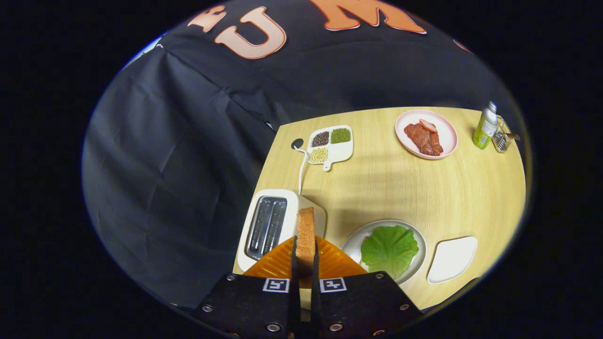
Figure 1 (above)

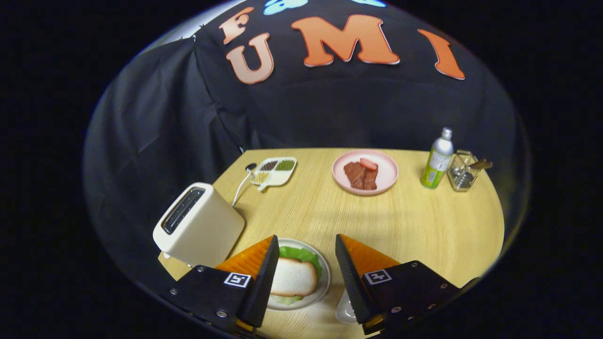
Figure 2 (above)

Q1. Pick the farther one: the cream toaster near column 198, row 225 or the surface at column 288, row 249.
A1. surface at column 288, row 249

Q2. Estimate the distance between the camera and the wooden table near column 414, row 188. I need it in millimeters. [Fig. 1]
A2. 317

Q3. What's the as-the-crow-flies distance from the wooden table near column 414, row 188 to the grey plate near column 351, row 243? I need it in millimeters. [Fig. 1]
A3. 219

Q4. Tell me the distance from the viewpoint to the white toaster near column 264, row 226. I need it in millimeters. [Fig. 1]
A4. 280

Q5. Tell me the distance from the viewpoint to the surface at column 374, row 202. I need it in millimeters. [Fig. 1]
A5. 353

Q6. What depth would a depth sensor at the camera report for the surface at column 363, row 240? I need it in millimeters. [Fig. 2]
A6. 290

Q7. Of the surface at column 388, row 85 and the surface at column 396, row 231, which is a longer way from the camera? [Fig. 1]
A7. surface at column 388, row 85

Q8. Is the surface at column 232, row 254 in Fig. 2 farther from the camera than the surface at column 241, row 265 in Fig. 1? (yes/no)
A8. Yes

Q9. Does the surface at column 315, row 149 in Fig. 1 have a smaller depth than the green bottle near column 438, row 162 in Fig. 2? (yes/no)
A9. No

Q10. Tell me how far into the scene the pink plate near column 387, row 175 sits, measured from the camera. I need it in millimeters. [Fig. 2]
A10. 419

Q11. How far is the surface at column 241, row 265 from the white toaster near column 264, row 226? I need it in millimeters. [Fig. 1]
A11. 113

